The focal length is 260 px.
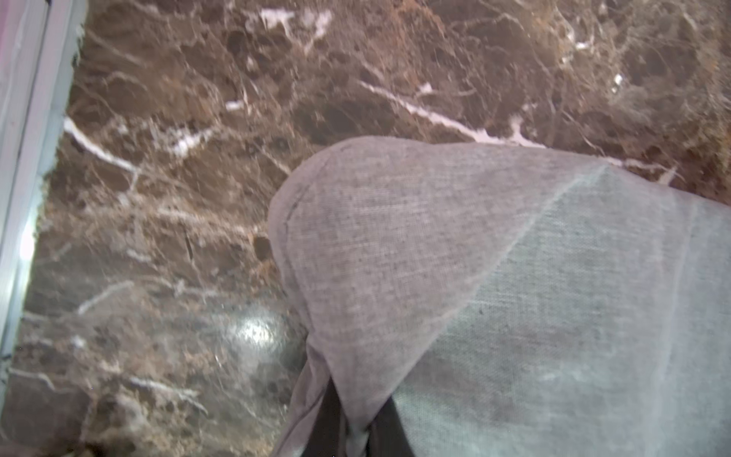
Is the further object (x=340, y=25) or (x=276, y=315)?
(x=276, y=315)

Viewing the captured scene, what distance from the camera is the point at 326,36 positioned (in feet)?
0.530

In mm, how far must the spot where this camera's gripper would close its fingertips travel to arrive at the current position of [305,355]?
121

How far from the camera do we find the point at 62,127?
5.97 inches

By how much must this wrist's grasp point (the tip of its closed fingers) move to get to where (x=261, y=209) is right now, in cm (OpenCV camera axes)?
(-6.6, -6.2, 8.1)

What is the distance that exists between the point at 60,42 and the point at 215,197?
11.1 centimetres

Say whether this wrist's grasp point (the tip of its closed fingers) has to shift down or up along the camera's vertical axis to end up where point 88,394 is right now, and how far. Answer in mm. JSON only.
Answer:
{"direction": "down", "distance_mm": 62}

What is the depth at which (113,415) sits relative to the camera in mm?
190

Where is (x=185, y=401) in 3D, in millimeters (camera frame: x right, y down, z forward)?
(-132, 124, 196)

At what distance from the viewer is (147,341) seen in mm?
183

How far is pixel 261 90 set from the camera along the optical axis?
0.162m

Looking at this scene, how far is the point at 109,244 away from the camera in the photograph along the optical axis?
167 millimetres

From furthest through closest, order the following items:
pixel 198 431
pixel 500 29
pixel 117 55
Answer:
1. pixel 198 431
2. pixel 500 29
3. pixel 117 55

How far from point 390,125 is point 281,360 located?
0.603 feet

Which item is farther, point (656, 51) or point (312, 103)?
point (656, 51)

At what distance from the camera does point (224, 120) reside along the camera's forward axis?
6.40 inches

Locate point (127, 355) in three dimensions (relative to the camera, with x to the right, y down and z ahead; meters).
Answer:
(-0.165, 0.085, 0.183)

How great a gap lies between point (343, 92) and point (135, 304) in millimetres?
197

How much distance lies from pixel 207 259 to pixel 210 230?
20mm

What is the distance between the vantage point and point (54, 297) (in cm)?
16.9

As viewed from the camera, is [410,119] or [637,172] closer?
[410,119]

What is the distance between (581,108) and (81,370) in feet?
1.341

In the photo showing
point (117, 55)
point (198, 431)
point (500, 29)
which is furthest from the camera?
point (198, 431)

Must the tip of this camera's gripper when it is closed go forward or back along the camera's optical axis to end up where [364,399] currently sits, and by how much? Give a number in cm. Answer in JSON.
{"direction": "back", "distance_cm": 2.1}

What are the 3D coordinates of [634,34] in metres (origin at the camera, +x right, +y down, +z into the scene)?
(0.206, -0.135, 0.190)

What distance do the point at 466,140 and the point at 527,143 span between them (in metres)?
0.050

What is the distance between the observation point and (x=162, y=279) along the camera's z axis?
17.6 cm
